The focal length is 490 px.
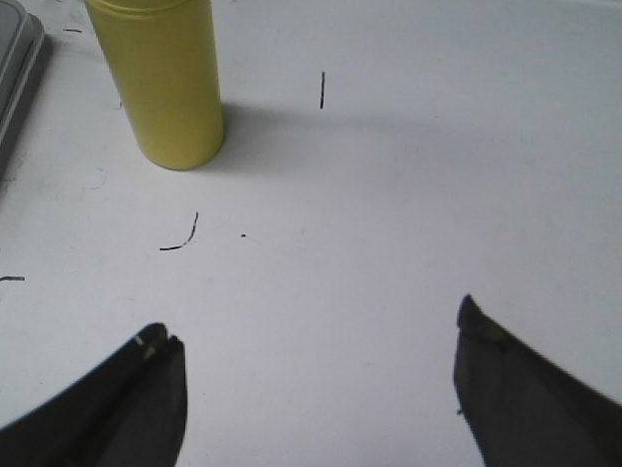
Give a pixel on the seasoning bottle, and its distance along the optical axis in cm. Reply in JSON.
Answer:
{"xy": [167, 77], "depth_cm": 27.5}

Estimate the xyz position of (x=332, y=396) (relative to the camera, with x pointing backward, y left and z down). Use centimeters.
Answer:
(-30.7, -1.3, 10.0)

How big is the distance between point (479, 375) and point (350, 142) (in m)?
0.303

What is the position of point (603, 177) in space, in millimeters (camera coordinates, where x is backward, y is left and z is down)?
(-396, -233, -44)

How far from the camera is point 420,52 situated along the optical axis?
17.11 inches

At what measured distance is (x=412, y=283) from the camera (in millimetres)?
343

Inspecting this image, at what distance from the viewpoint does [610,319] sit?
0.346m

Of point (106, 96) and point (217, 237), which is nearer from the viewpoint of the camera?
point (217, 237)

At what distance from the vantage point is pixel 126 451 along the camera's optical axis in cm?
8.7

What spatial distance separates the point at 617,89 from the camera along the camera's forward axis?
439mm

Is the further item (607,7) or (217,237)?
(607,7)

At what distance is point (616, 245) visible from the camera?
1.218ft

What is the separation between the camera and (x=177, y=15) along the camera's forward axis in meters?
0.242

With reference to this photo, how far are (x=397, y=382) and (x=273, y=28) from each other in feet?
1.010

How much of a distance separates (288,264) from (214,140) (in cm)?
10.4

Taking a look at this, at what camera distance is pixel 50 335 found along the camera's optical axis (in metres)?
0.305

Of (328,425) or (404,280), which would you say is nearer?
(328,425)

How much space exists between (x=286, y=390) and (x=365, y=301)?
0.077 m
